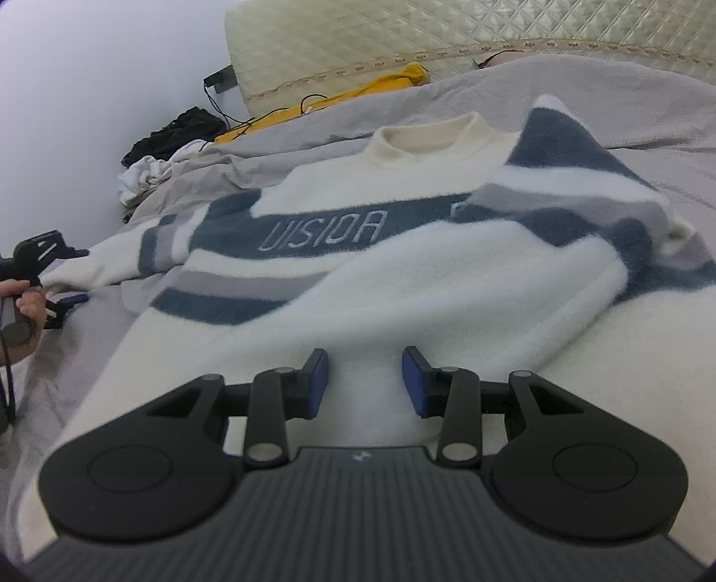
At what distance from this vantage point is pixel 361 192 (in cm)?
42.6

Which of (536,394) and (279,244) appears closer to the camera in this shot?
(536,394)

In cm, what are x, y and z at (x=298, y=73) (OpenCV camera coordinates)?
(-20.9, -63.4, 86.7)

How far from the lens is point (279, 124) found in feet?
2.112

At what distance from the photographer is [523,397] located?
0.074 metres

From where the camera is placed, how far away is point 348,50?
78.1 cm

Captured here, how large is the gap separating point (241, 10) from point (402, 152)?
88.2 centimetres

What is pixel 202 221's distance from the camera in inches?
18.69

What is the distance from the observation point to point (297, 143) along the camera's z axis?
24.24 inches

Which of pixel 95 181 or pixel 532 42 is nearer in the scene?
pixel 532 42

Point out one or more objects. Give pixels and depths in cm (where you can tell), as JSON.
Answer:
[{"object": "yellow cloth", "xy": [358, 91]}, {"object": "grey bedspread", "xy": [626, 99]}, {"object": "cream sweater", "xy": [402, 277]}, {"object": "quilted headboard", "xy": [448, 40], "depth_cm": 68.5}, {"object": "wall socket", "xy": [219, 79], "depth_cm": 100.5}]

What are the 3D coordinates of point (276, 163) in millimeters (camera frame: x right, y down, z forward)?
(-174, -224, 600)

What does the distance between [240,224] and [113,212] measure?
99.5 centimetres

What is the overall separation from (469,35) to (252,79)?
2.297ft

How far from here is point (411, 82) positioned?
0.761m

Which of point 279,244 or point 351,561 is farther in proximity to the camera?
point 279,244

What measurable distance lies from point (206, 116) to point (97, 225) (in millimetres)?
611

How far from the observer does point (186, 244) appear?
0.423 meters
